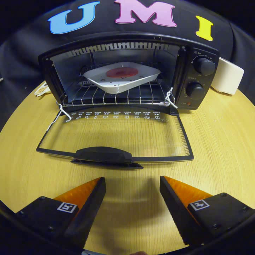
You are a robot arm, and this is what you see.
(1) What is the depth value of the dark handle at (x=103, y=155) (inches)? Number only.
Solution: 6.4
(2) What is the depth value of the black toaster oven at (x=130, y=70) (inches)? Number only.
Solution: 10.1
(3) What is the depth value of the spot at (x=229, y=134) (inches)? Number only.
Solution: 8.2
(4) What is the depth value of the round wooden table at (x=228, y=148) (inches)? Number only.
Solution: 7.3
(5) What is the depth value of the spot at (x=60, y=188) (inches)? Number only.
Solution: 6.4
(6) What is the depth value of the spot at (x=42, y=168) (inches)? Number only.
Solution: 7.5
